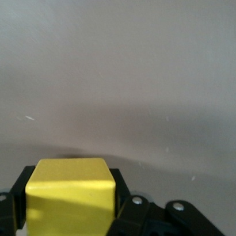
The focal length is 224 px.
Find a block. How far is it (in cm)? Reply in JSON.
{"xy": [69, 193], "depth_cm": 12.4}
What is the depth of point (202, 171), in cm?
18.9
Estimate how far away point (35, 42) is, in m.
0.179
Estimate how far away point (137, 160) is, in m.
0.190
